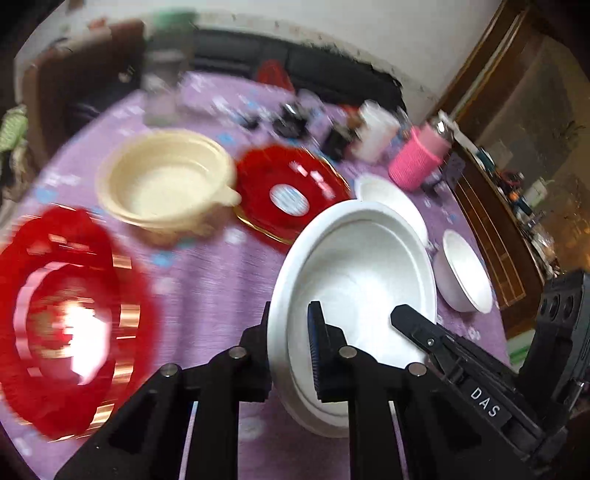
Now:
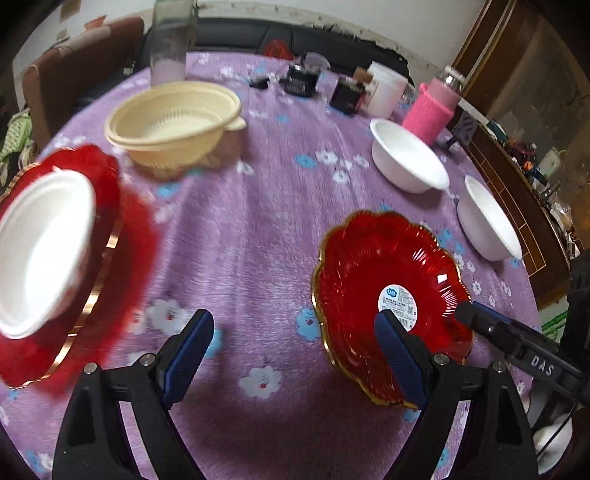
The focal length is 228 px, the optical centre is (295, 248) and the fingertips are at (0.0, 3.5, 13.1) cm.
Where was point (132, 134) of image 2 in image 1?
[125, 188]
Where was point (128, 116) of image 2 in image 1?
[120, 171]
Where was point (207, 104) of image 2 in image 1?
[198, 157]
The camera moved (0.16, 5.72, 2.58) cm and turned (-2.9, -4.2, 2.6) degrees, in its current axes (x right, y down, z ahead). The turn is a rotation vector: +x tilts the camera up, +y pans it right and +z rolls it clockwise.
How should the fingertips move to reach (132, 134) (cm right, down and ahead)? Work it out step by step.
Same point in image 1: (125, 188)
Lens distortion: too large to triangulate
Estimated depth ≈ 18.1 cm
Right of the camera ≈ -18.2 cm
Down from the camera ≈ -12.8 cm
Offset = (right, down, depth) − fingertips = (-18.2, -12.8, 18.1) − (0.0, 3.5, 13.1) = (-18.2, -16.3, 5.0) cm
Between the fingers? no
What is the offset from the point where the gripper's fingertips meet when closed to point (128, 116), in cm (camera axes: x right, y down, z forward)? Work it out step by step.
Same point in image 1: (120, 171)
Lens distortion: too large to triangulate
Estimated depth ≈ 16.8 cm
Right of the camera ≈ -18.5 cm
Down from the camera ≈ -14.6 cm
Offset = (right, down, depth) − fingertips = (-18.5, -14.6, 16.8) − (0.0, 3.5, 13.1) = (-18.5, -18.1, 3.7) cm
Between the fingers? no
